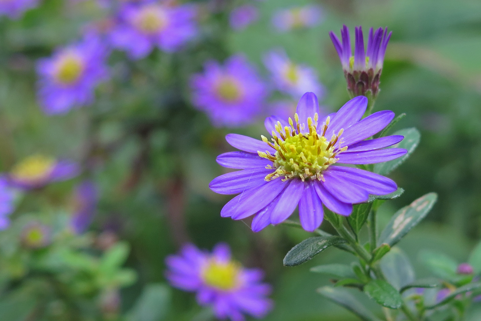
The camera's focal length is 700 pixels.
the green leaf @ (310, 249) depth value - 113 mm.
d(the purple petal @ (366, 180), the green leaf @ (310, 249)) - 15 mm.
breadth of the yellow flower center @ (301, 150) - 15 mm.
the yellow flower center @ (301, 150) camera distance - 129 mm.
